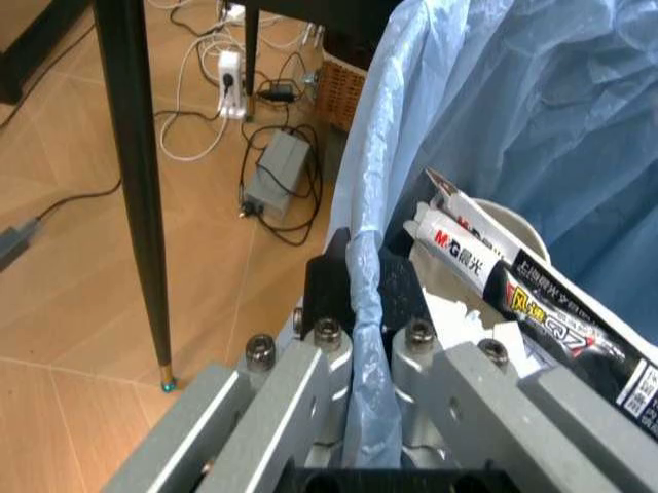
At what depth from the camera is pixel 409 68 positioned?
0.428ft

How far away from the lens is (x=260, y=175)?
1.078 meters

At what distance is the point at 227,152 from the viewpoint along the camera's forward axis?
1.162m

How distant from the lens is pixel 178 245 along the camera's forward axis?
0.971 m

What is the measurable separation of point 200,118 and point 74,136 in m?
0.403

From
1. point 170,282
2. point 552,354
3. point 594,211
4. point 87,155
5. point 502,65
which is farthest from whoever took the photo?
point 87,155

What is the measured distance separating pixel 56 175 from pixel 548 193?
1.273 metres

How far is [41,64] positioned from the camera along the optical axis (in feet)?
3.997

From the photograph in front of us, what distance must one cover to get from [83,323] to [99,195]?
32.5cm

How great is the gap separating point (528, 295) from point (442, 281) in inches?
1.89

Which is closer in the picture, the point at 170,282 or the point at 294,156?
the point at 170,282

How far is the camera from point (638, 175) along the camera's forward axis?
0.583 ft

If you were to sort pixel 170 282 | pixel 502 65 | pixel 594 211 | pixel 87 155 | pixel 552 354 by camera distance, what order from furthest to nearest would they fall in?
pixel 87 155 → pixel 170 282 → pixel 594 211 → pixel 502 65 → pixel 552 354

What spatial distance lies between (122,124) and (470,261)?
38.9cm

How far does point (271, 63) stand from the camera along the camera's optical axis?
1.429 meters

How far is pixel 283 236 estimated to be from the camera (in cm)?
103.9

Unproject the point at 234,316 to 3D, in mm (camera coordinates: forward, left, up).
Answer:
(900, 248, -139)

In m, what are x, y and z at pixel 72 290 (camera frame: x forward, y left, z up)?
(0.865, 0.665, -0.082)

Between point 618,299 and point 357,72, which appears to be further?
point 357,72

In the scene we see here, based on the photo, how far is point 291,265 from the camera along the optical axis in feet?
3.275

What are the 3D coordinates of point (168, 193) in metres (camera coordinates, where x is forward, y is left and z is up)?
(1.045, 0.499, 0.129)

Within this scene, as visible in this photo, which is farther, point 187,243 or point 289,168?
point 289,168

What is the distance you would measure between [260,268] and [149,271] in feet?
1.510
